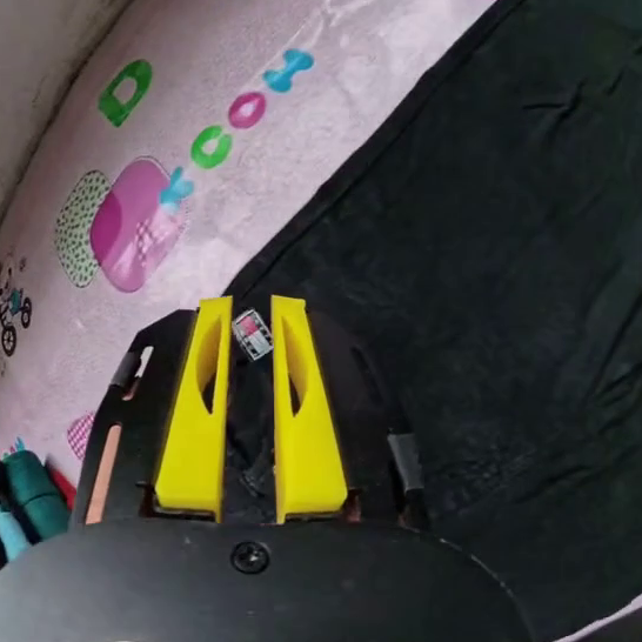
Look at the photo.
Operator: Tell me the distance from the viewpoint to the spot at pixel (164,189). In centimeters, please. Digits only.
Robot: 34.5
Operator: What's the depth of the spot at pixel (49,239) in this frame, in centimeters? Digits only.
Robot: 43.9
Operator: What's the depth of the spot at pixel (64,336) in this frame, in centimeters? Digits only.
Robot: 42.6
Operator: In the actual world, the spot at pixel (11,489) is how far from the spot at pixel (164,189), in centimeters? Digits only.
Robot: 53.3
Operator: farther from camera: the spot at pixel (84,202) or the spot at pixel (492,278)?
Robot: spot at pixel (84,202)
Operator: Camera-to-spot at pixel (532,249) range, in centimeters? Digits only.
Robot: 23.7
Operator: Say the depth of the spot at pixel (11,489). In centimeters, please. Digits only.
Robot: 33.2
